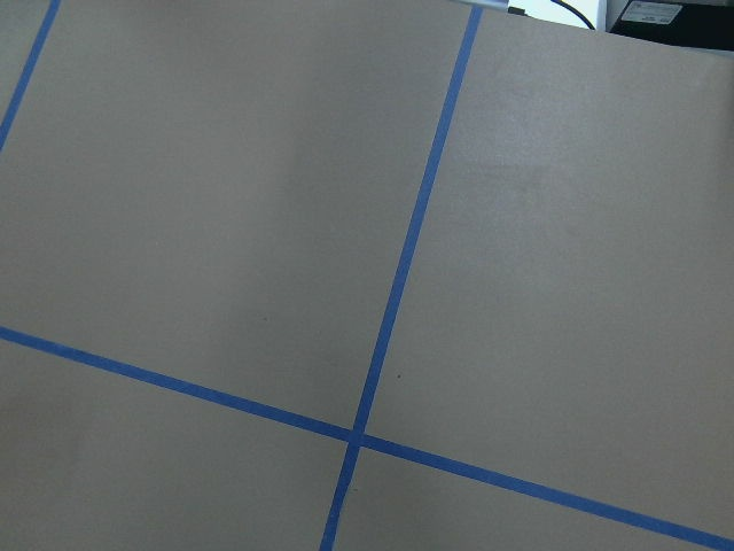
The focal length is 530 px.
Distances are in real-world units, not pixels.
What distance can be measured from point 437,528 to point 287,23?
1.522 feet

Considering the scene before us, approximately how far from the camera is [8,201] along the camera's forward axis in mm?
488

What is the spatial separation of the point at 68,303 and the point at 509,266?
0.387 m

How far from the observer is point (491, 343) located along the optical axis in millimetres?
438

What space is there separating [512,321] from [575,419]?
0.299 ft

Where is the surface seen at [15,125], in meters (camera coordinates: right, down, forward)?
(-0.334, -0.140, 0.500)

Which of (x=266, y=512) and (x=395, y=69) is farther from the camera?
(x=395, y=69)

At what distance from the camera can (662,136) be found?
45.8 centimetres

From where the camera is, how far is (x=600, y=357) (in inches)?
16.97

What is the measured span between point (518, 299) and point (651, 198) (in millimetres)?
144

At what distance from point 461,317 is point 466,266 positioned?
4.3 centimetres

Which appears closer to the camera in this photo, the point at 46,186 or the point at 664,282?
the point at 664,282

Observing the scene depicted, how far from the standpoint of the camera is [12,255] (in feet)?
1.570

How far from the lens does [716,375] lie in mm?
423

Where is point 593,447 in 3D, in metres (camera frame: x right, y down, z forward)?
(0.180, 0.138, 0.420)

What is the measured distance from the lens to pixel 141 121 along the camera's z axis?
0.493m

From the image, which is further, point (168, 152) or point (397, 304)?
point (168, 152)

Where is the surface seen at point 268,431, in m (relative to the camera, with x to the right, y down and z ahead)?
(-0.081, 0.130, 0.438)

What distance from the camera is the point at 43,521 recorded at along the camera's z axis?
0.437m

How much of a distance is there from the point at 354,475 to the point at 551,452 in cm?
15.8

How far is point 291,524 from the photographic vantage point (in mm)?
424
